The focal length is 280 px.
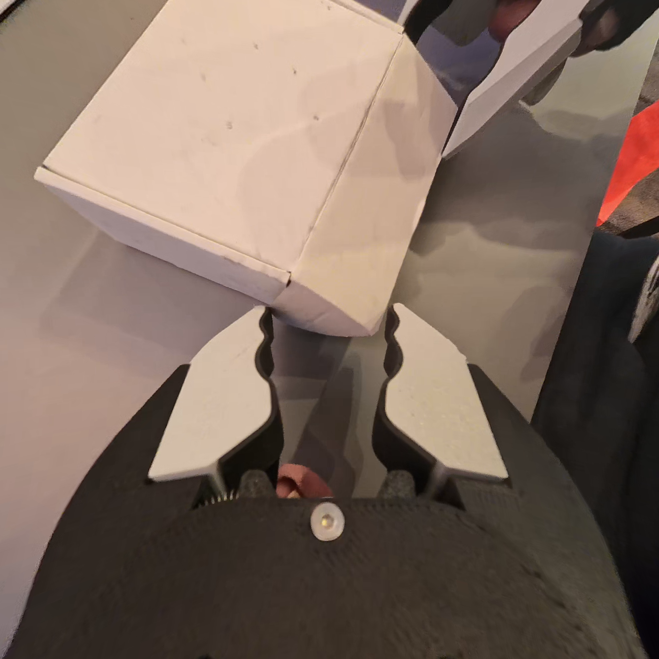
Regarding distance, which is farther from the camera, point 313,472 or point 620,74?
point 620,74

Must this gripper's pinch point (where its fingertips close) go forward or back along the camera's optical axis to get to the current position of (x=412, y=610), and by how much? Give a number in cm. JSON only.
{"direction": "back", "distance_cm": 10.3}

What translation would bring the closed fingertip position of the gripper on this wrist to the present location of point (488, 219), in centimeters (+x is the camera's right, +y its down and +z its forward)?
(11.3, -6.8, 5.4)

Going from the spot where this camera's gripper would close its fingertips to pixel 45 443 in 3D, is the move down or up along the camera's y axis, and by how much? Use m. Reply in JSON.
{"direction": "down", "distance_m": 0.067}

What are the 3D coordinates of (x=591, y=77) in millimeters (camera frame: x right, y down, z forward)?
(223, -215, 235)

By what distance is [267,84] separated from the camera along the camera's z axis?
124mm

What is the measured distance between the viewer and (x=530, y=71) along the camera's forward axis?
0.127 meters

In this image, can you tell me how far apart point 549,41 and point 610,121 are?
0.183m

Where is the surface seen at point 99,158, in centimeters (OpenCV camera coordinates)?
(-9.0, -6.7, 10.8)

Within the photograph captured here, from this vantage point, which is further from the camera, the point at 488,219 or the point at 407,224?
the point at 488,219

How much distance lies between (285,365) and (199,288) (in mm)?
67

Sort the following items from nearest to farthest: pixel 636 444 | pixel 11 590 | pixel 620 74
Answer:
1. pixel 11 590
2. pixel 636 444
3. pixel 620 74

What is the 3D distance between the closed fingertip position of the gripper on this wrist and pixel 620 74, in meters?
0.344

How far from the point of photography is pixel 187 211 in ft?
0.359

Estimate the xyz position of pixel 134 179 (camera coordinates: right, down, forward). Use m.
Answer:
(-0.076, -0.059, 0.108)

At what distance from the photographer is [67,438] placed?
139mm

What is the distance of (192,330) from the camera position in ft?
0.513

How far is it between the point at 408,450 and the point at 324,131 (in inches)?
5.23

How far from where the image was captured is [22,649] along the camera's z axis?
0.129 feet

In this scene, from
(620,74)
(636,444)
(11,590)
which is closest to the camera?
(11,590)

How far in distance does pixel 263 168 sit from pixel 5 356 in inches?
6.38

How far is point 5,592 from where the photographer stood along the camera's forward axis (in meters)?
0.125

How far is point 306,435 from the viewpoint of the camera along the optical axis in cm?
15.4

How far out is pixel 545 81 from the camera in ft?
0.492

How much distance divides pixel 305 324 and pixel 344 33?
5.63 inches

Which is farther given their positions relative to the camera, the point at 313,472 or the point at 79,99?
the point at 79,99

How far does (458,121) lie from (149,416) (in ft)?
0.628
